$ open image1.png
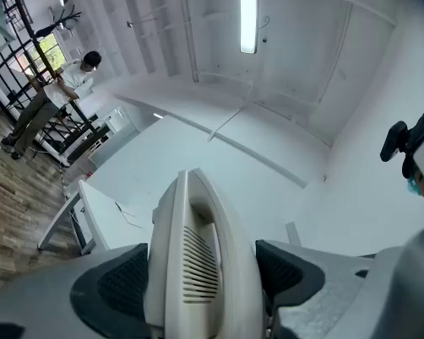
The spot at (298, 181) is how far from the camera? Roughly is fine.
About 1.3 m
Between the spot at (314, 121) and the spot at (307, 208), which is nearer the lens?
The spot at (307, 208)
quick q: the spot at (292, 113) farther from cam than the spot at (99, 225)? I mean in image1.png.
Yes
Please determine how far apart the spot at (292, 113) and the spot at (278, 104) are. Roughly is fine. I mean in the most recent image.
About 0.3 m
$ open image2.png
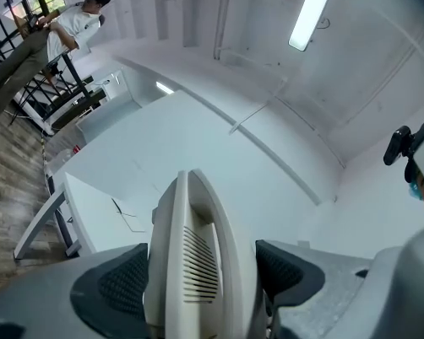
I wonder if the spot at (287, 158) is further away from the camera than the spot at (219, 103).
No
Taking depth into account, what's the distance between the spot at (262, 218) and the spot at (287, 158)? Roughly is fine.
About 0.7 m
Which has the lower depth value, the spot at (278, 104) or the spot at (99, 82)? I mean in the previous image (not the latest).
The spot at (278, 104)
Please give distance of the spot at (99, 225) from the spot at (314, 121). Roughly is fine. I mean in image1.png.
About 2.7 m
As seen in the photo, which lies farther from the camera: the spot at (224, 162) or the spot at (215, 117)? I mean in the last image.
The spot at (215, 117)
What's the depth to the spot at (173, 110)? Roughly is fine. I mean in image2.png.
About 1.5 m
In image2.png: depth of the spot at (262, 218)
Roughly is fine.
About 1.0 m
